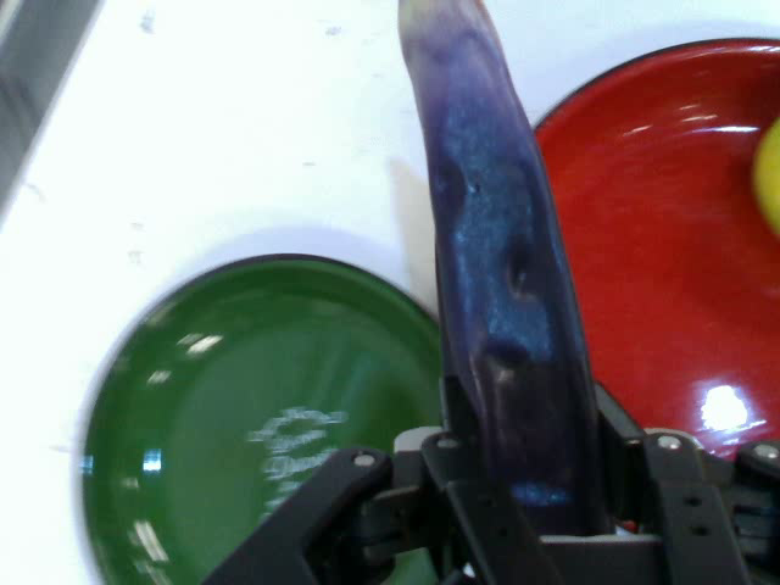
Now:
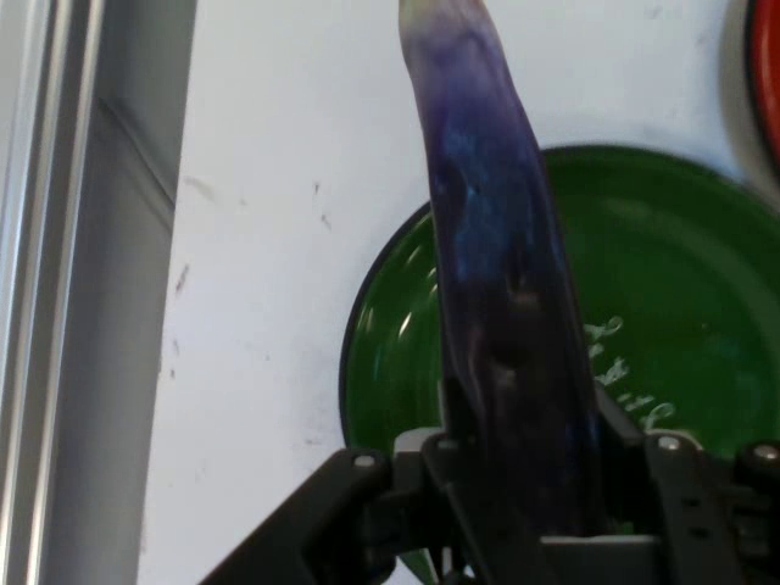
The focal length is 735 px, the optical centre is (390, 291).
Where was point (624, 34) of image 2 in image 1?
[413, 184]
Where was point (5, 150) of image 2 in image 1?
out of view
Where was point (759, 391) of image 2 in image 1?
hidden
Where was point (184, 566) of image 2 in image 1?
out of view
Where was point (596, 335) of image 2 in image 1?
[316, 423]
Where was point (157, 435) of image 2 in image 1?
out of view
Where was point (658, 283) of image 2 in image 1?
[376, 393]
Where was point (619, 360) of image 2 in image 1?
[327, 449]
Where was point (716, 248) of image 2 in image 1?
[422, 377]
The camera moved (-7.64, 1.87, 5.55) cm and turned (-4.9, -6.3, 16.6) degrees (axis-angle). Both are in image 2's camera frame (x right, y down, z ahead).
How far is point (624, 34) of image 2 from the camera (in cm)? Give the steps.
Match in image 1: (413, 184)
Lens distortion: small
Without the rotation = (413, 184) rotated by (4.9, 6.3, -16.6) degrees = (453, 105)
Shift in x = 453 - 624 = -171 px
Pixels from centre = 453 - 390 = 63 px
Depth = (focal length * move right - pixels from centre * move ahead) / shift = (735 * (-7.64) - 63 * 5.55) / (-171) = (-5615.4 - 349.65) / (-171) = -5965.05 / (-171) = 34.9 cm
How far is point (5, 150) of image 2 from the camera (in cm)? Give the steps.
Match in image 1: out of view, so can't triangulate
Depth: about 50.5 cm
